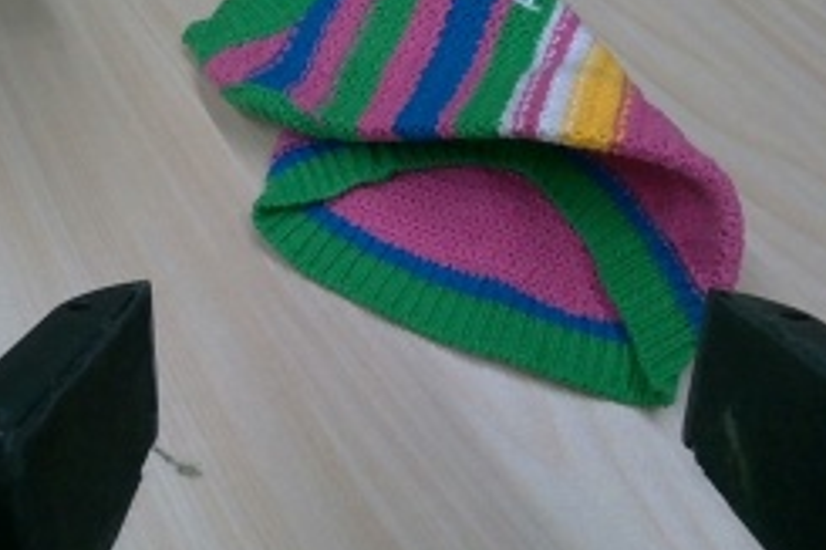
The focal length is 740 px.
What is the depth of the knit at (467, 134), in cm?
24.7
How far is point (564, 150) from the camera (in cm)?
24.5
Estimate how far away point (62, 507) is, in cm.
7.1
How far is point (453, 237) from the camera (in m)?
0.24
